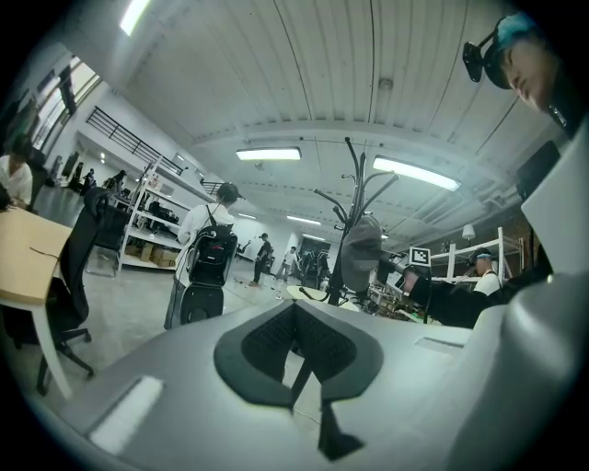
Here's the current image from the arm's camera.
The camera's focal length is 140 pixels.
estimated 3D distance, the point at 254,154 to the point at 423,213 - 3.68 m
the point at 295,121 camera depth - 1.61 m
camera depth of the point at 423,213 - 2.47 m
